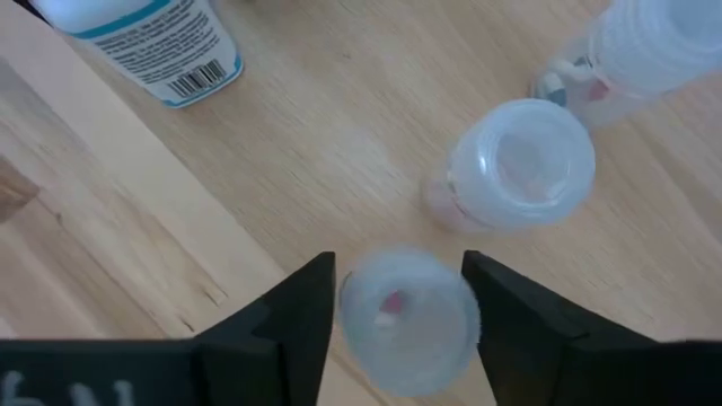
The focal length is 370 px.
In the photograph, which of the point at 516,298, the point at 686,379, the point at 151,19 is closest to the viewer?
the point at 686,379

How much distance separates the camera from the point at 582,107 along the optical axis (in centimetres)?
14.0

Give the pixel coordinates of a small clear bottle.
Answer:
(406, 321)

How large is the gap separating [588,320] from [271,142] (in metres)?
0.16

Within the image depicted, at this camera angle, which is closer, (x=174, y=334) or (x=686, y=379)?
(x=686, y=379)

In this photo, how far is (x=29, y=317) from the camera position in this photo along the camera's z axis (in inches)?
11.10

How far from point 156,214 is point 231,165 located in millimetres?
72

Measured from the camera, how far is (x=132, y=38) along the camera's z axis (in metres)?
0.11

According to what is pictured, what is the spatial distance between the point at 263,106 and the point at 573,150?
0.14 m

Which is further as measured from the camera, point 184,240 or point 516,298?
point 184,240

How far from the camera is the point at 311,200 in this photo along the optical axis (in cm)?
19.7

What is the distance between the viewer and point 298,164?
190 mm

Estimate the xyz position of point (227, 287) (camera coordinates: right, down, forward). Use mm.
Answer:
(-109, 64, 288)

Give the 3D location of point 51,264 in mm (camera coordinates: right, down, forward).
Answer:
(-248, 46, 286)

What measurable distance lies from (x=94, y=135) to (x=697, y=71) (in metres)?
0.37

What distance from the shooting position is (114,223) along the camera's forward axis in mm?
291

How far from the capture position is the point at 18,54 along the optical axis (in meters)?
0.30

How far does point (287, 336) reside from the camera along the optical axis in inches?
2.47
